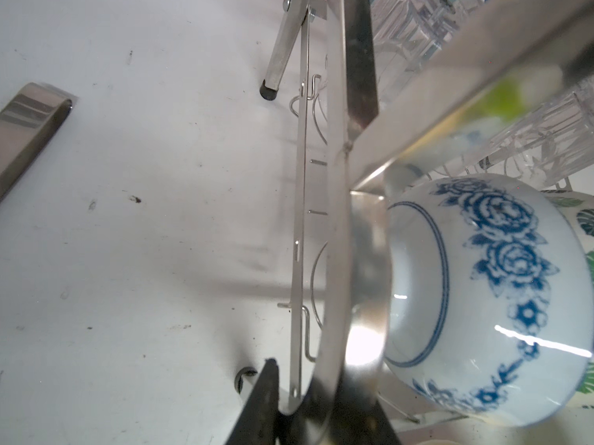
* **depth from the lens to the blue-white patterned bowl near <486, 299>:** 9.2 cm
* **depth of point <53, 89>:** 18.7 cm
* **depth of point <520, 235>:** 9.2 cm
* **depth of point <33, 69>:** 18.7 cm
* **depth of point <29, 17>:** 19.5 cm
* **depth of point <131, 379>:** 16.0 cm
